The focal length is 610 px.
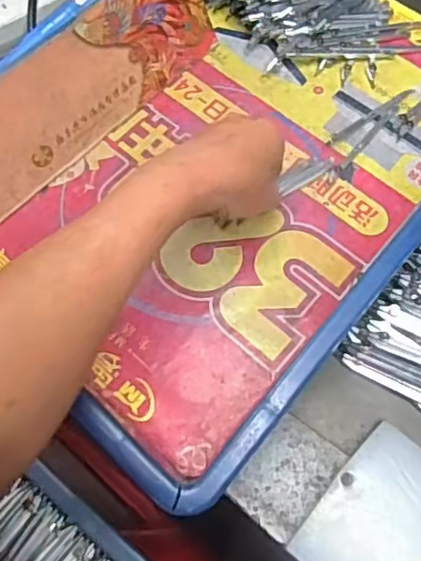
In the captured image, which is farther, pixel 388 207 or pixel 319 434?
pixel 388 207

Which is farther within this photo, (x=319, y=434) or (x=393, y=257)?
(x=319, y=434)

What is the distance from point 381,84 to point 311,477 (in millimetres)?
297

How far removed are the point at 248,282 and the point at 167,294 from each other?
0.06m

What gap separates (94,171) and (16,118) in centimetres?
6.8

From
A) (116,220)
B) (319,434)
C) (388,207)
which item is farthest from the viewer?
(388,207)

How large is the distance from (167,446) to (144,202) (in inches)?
6.06

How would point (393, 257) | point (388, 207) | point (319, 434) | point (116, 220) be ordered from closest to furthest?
point (116, 220), point (393, 257), point (319, 434), point (388, 207)

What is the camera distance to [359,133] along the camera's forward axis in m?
0.45

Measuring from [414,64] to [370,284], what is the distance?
0.775 feet

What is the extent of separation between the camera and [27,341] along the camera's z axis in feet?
0.87

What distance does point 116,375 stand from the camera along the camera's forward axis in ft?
1.32

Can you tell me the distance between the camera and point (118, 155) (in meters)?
0.46

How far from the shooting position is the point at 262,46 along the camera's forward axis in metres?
0.48

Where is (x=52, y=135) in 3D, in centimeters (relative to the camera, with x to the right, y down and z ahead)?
(-11.2, -10.6, 43.4)

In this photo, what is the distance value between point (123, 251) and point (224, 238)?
0.466 ft

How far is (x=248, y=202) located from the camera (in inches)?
14.08

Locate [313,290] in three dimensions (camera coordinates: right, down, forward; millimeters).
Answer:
(70, 5, 411)

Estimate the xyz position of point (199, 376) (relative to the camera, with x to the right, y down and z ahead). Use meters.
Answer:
(-0.006, 0.059, 0.397)

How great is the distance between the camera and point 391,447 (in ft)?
1.23

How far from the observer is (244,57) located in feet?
1.59

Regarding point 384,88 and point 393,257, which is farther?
point 384,88

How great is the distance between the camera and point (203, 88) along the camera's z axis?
0.47m
